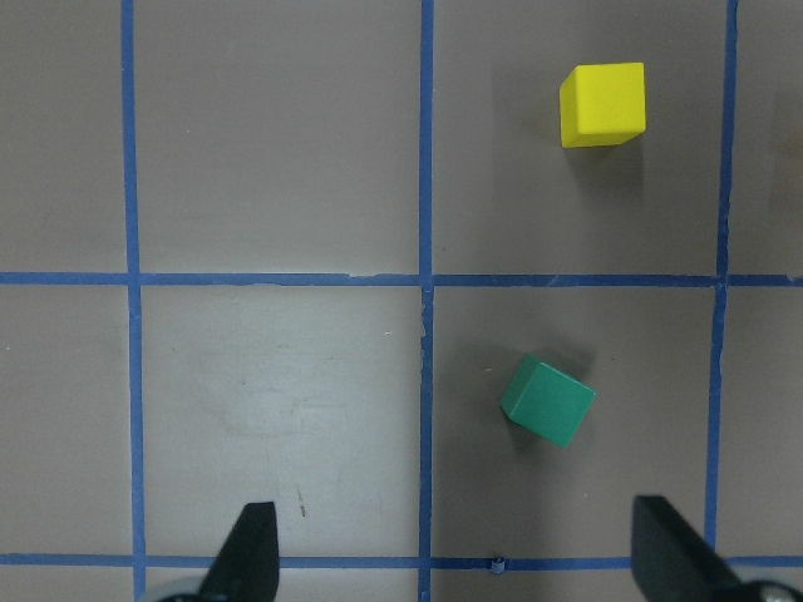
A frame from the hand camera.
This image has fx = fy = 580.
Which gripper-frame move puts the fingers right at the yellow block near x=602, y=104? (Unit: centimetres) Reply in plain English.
To get to the yellow block near x=602, y=104: 12.8 cm to the right, 17.0 cm up and 28.0 cm forward.

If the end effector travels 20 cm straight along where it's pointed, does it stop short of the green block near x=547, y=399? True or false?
True.

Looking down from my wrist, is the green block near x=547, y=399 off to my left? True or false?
False.

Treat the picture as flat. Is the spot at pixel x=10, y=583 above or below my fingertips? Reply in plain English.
In the picture, the spot at pixel x=10, y=583 is below the fingertips.

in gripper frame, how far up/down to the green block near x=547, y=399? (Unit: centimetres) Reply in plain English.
The up/down move of the end effector in its own frame that lines it up with the green block near x=547, y=399 is 4.4 cm down.

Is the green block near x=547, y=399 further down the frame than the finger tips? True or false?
False.

